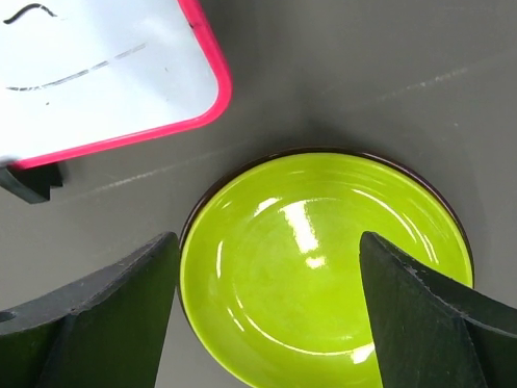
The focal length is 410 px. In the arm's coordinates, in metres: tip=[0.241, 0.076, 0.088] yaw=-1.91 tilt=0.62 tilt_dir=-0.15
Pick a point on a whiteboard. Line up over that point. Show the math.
Whiteboard: pixel (76, 52)
Spot straight below the gripper: (285, 194)
Gap right in the image ≈ -0.076 m
Gap up in the image ≈ 0.066 m
Image right, in the arm's axes = (cos(yaw), sin(yaw)) = (cos(-1.91), sin(-1.91)) = (-0.333, -0.943)
Image up, in the arm's axes = (-sin(yaw), cos(yaw)) = (0.943, -0.333)
Move = gap right × image right + gap up × image up = -0.076 × (-0.333, -0.943) + 0.066 × (0.943, -0.333) = (0.088, 0.050) m
Goal = tip + move = (0.241, 0.076) + (0.088, 0.050) = (0.329, 0.126) m
Length of the move = √(0.088² + 0.050²) = 0.101 m
Lined up before the move (within 0.02 m)? 0.101 ≥ 0.02, so no
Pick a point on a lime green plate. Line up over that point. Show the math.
Lime green plate: pixel (270, 281)
Spot straight below the gripper: (285, 194)
Gap right in the image ≈ -0.009 m
Gap up in the image ≈ -0.054 m
Image right, in the arm's axes = (cos(yaw), sin(yaw)) = (cos(-1.91), sin(-1.91)) = (-0.333, -0.943)
Image up, in the arm's axes = (-sin(yaw), cos(yaw)) = (0.943, -0.333)
Move = gap right × image right + gap up × image up = -0.009 × (-0.333, -0.943) + (-0.054) × (0.943, -0.333) = (-0.048, 0.026) m
Goal = tip + move = (0.241, 0.076) + (-0.048, 0.026) = (0.193, 0.102) m
Length of the move = √((-0.048)² + 0.026²) = 0.055 m
Lined up before the move (within 0.02 m)? 0.055 ≥ 0.02, so no
